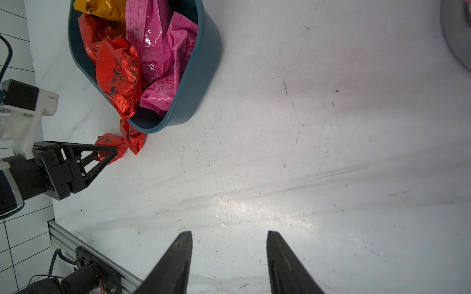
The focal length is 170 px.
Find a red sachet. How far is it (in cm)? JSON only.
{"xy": [118, 61], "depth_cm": 19.0}
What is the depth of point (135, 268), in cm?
36.6
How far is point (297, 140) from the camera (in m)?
0.190
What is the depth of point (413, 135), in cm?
14.8
